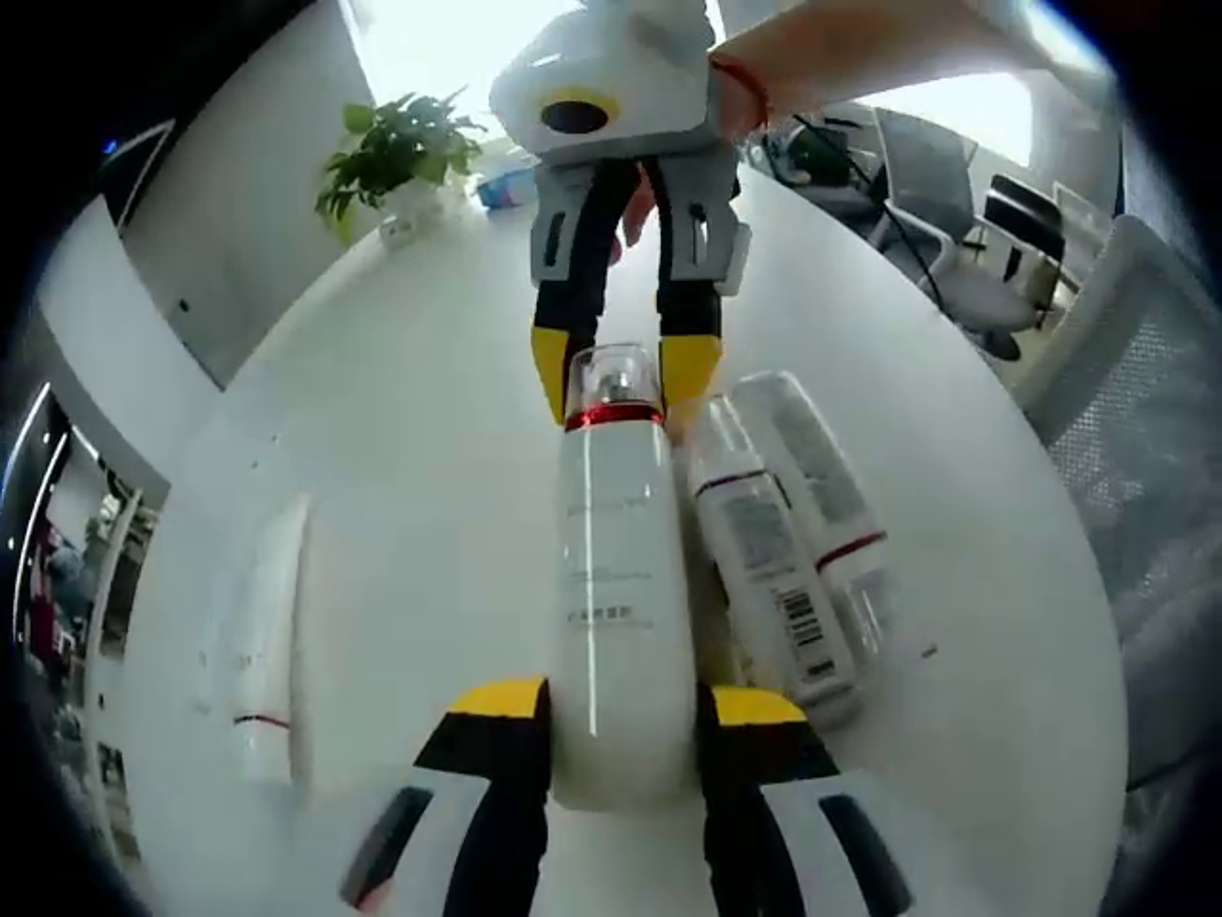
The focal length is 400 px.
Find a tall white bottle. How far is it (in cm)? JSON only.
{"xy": [621, 677], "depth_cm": 9.2}
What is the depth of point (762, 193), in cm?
35.3
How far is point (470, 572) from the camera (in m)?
0.162
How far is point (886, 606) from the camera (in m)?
0.099
